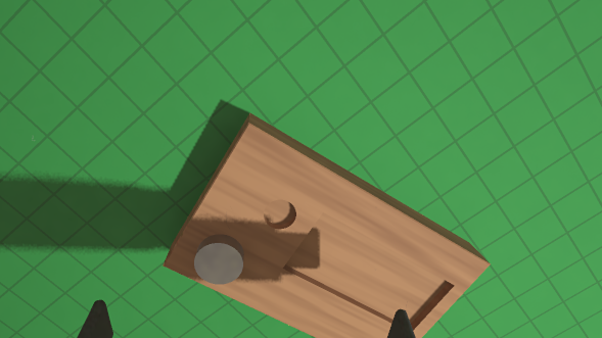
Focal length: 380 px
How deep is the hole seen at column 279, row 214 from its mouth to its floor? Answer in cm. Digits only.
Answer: 0.4
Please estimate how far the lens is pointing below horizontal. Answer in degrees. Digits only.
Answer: 69
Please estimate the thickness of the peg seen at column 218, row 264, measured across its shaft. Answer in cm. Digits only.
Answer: 2.0
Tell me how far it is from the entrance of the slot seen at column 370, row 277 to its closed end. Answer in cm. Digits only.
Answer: 0.4
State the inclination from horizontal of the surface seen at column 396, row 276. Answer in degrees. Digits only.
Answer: 0
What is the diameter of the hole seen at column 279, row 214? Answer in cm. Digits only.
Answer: 1.4
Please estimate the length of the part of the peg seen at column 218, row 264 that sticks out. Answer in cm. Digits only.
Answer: 0.7
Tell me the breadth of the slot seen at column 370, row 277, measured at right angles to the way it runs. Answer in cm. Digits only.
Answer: 3.2
